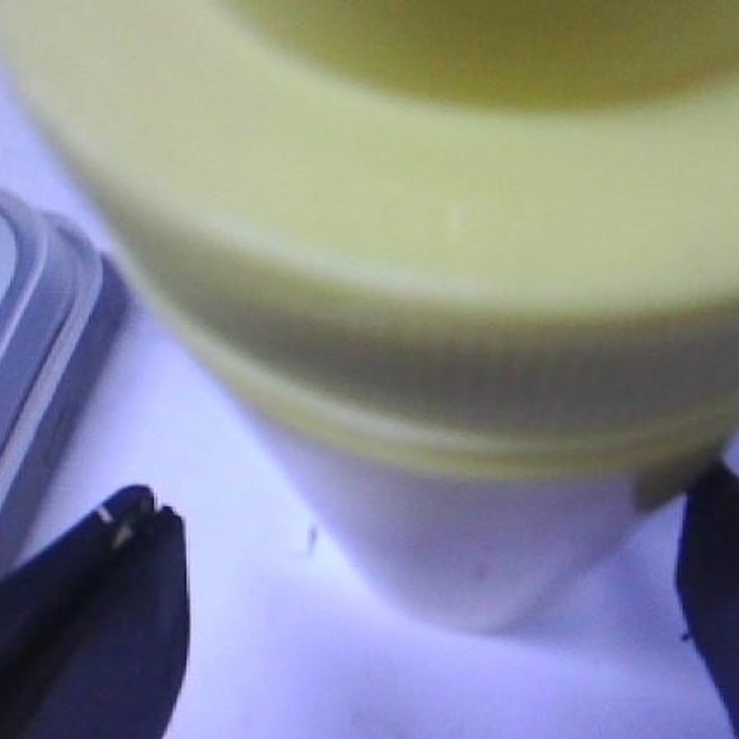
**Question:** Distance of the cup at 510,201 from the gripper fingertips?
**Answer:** 5.8 centimeters

